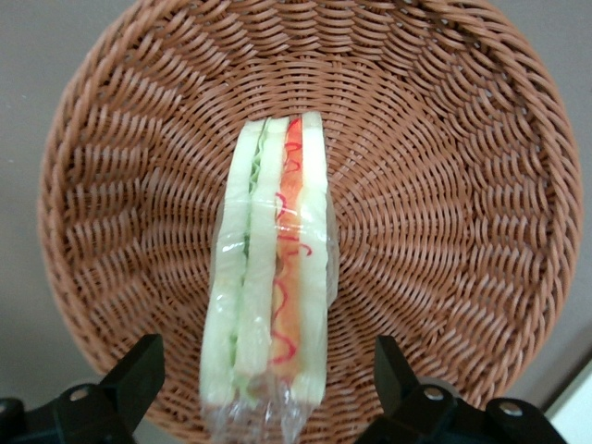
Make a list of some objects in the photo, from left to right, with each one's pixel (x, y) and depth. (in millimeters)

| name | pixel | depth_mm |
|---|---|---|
| wrapped sandwich | [273, 287] | 144 |
| brown wicker basket | [453, 164] | 228 |

